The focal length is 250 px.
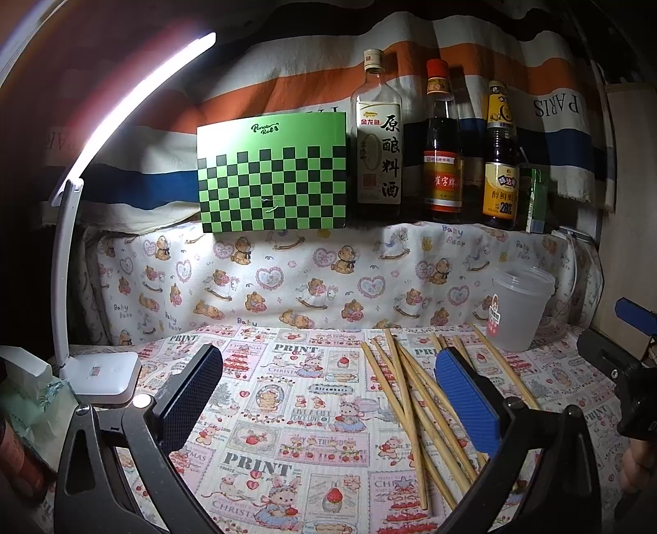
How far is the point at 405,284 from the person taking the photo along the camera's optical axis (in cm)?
32.2

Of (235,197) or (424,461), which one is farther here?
(235,197)

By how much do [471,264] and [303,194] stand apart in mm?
244

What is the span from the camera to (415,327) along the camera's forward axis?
34.4 centimetres

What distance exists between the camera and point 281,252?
30.8cm

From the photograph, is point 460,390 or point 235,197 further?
point 235,197

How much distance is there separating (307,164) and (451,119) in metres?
0.219

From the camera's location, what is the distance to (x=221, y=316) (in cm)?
34.2

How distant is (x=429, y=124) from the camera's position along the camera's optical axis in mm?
288

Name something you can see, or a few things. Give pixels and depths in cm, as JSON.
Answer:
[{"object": "table", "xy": [288, 411], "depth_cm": 20.5}, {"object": "tablecloth", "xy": [263, 460], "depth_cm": 15.1}, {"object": "chopsticks", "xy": [409, 411], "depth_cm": 19.5}, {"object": "plastic cup", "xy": [520, 308], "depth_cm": 24.0}]

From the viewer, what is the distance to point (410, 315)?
33.8 centimetres

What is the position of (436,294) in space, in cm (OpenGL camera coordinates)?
(15.2, -2.8, -32.6)

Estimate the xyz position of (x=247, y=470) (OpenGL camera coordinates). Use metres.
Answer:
(-0.059, -0.147, -0.140)

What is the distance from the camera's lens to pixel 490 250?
302 mm

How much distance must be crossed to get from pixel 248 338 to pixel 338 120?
11.37 inches

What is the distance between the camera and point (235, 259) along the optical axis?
314 millimetres

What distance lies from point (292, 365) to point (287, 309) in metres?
0.088

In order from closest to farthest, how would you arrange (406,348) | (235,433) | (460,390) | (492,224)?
1. (460,390)
2. (235,433)
3. (406,348)
4. (492,224)
